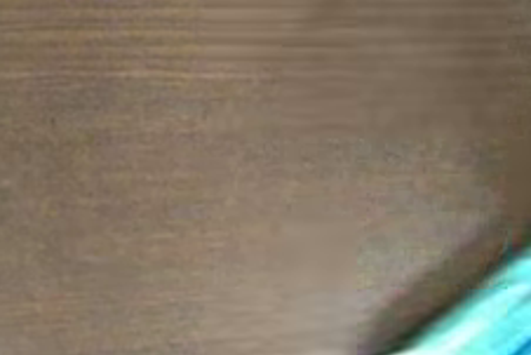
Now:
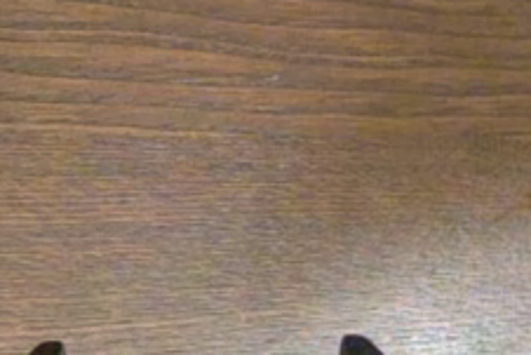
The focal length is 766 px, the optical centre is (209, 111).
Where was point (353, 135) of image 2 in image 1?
[476, 69]
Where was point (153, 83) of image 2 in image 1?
[354, 47]
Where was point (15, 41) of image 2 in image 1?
[281, 31]
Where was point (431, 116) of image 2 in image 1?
[527, 54]
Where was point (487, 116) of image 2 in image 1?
out of view
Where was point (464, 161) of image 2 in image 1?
out of view
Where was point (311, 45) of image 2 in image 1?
[443, 19]
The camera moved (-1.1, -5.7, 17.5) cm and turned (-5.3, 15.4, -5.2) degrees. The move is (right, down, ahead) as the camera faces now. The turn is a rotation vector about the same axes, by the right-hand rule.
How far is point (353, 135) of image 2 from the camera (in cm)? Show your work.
Same point in image 1: (476, 69)
Lens distortion: small
Corrected for the turn = (476, 69) rotated by (5.3, -15.4, 5.2) degrees = (267, 16)
Disparity in y = 16 - 135 = -119 px
Pixels from centre = 16 - 111 = -95 px
Depth = (focal length * move down - pixels from centre * move ahead) / disparity = (766 * (-5.7) - (-95) * 17.5) / (-119) = (-4366.2 - (-1662.5)) / (-119) = -2703.7 / (-119) = 22.7 cm
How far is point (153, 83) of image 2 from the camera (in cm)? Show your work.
Same point in image 1: (354, 47)
Lens distortion: small
Corrected for the turn = (354, 47) rotated by (5.3, -15.4, 5.2) degrees = (155, -20)
Disparity in y = -20 - 83 = -103 px
Pixels from centre = -20 - 111 = -131 px
Depth = (focal length * move down - pixels from centre * move ahead) / disparity = (766 * (-5.7) - (-131) * 17.5) / (-103) = (-4366.2 - (-2292.5)) / (-103) = -2073.7 / (-103) = 20.1 cm
